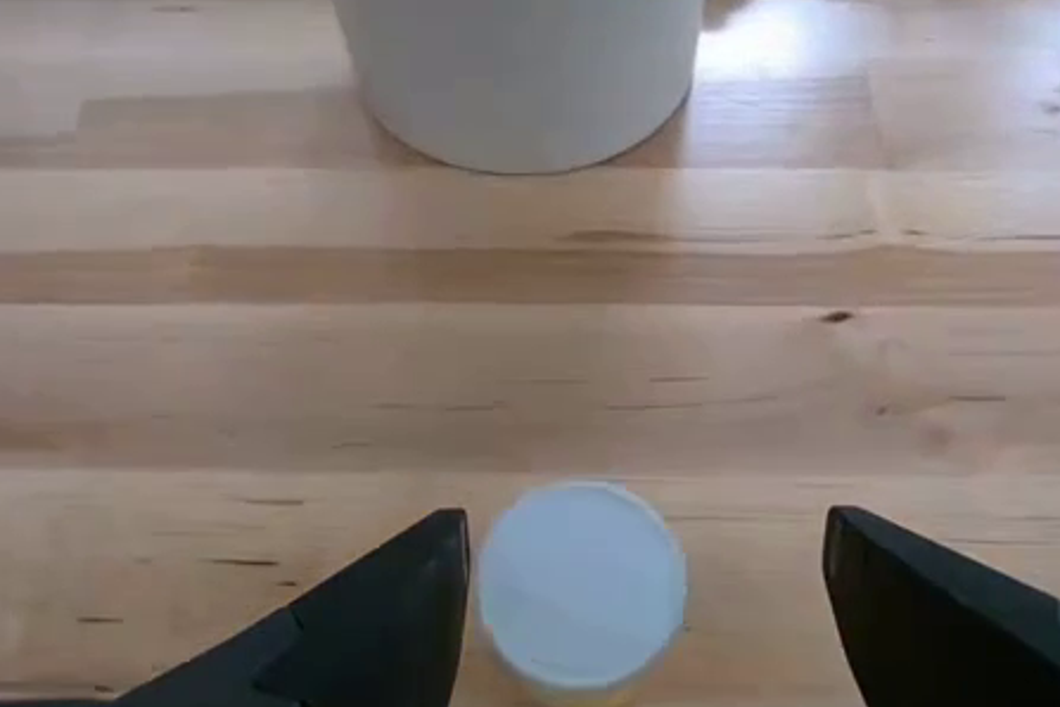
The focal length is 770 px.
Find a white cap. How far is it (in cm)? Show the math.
Position in the image: (582, 563)
Opposite edges: (583, 482), (583, 689)
Size in pixels = 689 − 482 = 207 px
Actual size ≈ 2.7 cm
Distance from the camera = focal length × actual size / size in pixels = 770 × 2.7 / 207 = 10.0 cm
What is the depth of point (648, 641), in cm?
9.4
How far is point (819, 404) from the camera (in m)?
0.17
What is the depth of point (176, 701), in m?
0.06
